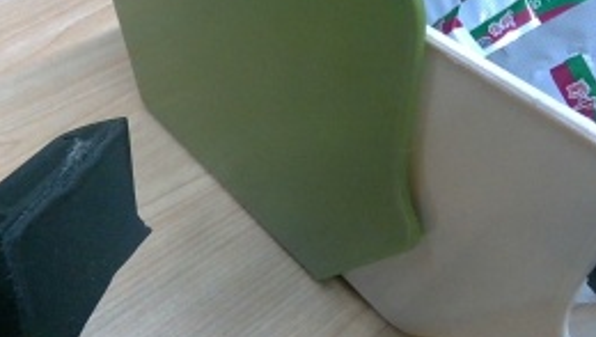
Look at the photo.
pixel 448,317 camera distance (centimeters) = 13.0
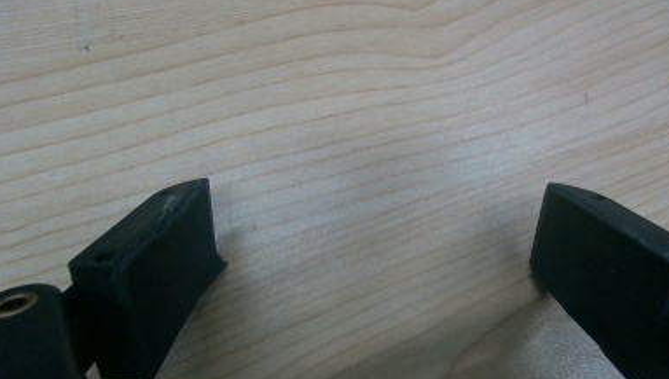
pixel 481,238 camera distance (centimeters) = 10.3
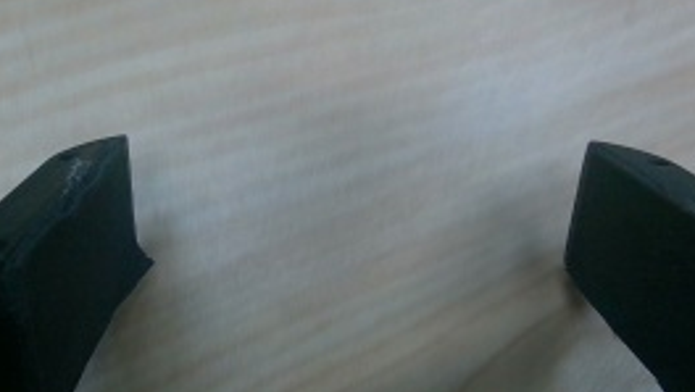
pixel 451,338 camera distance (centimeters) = 10.1
